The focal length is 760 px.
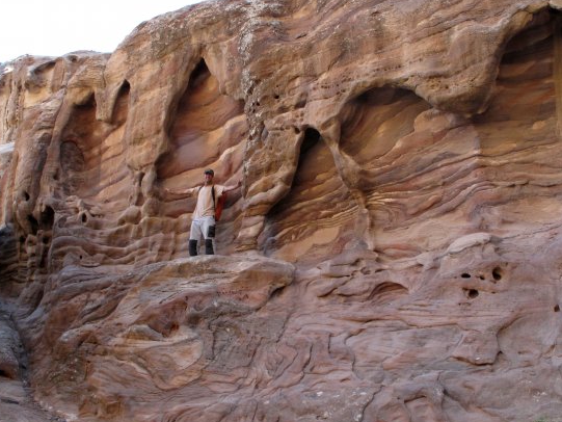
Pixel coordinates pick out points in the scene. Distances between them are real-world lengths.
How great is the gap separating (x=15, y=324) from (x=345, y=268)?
827 centimetres

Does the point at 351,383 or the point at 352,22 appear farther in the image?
the point at 352,22

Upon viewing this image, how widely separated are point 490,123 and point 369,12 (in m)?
2.77

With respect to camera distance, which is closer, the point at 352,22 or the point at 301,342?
the point at 301,342

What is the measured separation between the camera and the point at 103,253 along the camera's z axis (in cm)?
1627

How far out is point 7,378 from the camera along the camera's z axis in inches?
559

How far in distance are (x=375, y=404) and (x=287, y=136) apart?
5623mm

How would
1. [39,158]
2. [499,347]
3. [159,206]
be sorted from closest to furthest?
[499,347], [159,206], [39,158]

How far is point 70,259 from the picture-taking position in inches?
644

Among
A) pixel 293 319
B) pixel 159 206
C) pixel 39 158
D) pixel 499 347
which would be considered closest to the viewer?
pixel 499 347

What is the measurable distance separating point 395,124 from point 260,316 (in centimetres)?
398

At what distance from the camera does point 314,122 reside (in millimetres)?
12843

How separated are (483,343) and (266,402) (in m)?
2.92

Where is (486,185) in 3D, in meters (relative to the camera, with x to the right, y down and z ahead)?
(3.11, -0.38, 11.41)

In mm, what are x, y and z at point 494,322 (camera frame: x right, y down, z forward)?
(2696, 1407, 9511)

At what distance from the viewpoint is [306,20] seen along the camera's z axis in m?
14.3

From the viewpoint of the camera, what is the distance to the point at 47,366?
1414 centimetres

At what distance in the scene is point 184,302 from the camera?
482 inches

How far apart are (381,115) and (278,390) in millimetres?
5129

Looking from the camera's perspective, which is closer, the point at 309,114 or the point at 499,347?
the point at 499,347

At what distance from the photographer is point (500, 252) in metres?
10.3

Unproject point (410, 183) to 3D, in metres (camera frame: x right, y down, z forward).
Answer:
(2.11, -0.45, 12.30)

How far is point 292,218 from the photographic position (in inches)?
534
